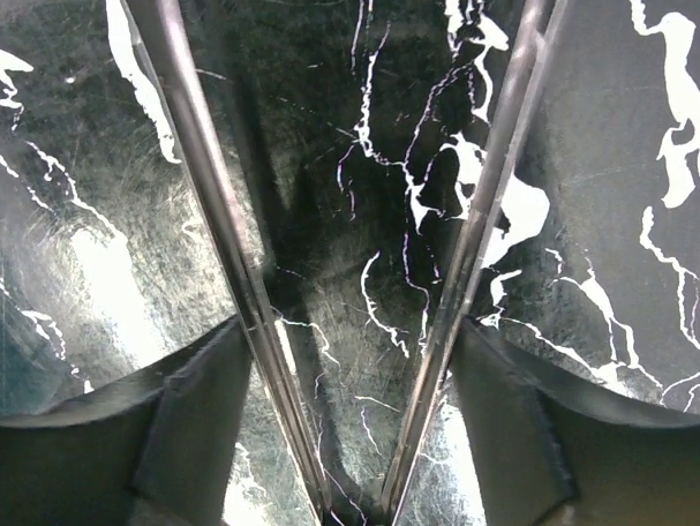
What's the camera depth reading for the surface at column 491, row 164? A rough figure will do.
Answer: ~131 mm
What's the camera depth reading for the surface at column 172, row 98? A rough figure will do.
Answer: ~129 mm
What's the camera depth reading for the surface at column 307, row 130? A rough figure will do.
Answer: ~130 mm
